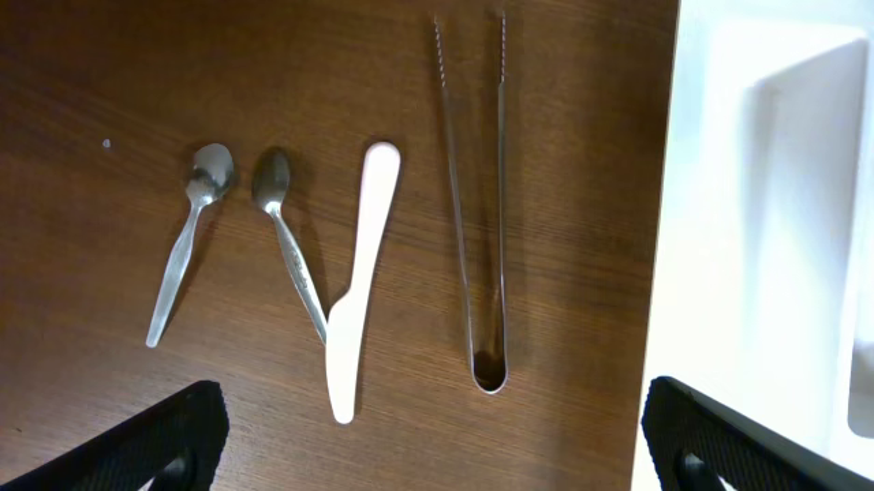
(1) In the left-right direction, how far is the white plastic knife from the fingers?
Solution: 5.6 centimetres to the left.
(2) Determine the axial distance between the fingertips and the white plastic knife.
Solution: 15.9 centimetres.
